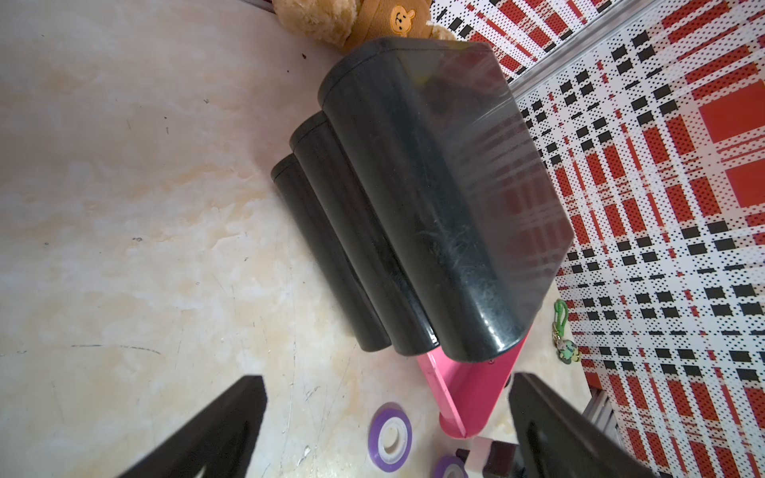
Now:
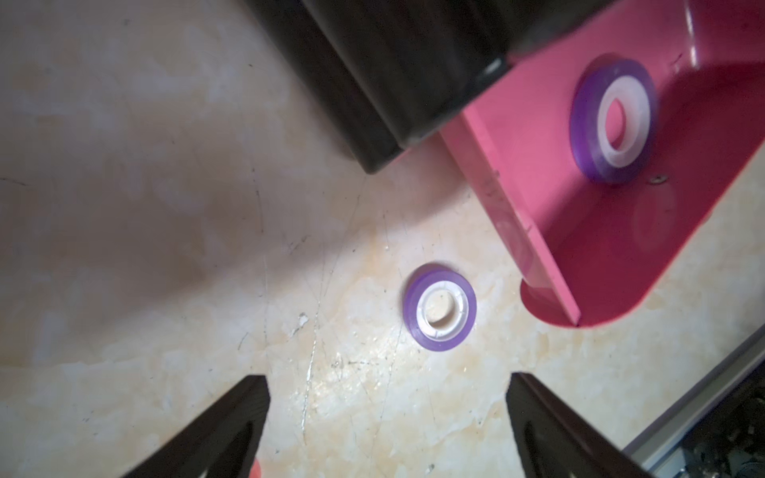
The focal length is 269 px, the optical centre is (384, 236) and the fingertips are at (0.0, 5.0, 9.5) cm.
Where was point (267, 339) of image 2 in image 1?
[282, 469]
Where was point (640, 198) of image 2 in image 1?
[485, 369]
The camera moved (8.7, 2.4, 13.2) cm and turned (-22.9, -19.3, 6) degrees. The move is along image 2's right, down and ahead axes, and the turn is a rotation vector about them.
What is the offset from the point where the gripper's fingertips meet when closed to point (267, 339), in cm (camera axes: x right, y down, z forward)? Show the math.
Match in image 1: (282, 469)
Lens distortion: small
Corrected for the turn = (282, 469) rotated by (22.9, 19.3, -6) degrees = (402, 320)
Shift in x = 402 - 267 = 135 px
Pixels from centre = 402 - 384 = 18 px
Depth = (focal length · move right - pixels from centre · move ahead) / shift = (269 · 8.7 - 18 · 13.2) / 135 = (2340.3 - 237.6) / 135 = 2102.7 / 135 = 15.6 cm
Right of the camera ≈ -6.8 cm
Down from the camera ≈ 5.6 cm
Offset = (right, down, depth) - fingertips = (-6.8, 5.6, 15.6) - (0.0, 5.0, 9.5) = (-6.8, 0.6, 6.1) cm
Would the fingertips close on that exact spot? no
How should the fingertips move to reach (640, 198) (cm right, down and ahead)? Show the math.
Match in image 1: (485, 369)
Lens distortion: small, but non-square pixels can throw off triangulation
Depth ≈ 12.7 cm
Right of the camera = (x - centre x) · depth / focal length = (640 - 384) · 12.7 / 269 = 12.1 cm
Down from the camera = (y - centre y) · depth / focal length = (198 - 236) · 12.7 / 269 = -1.8 cm
Offset = (right, down, depth) - fingertips = (12.1, -1.8, 12.7) - (0.0, 5.0, 9.5) = (12.1, -6.8, 3.2) cm
Would the fingertips close on that exact spot? no
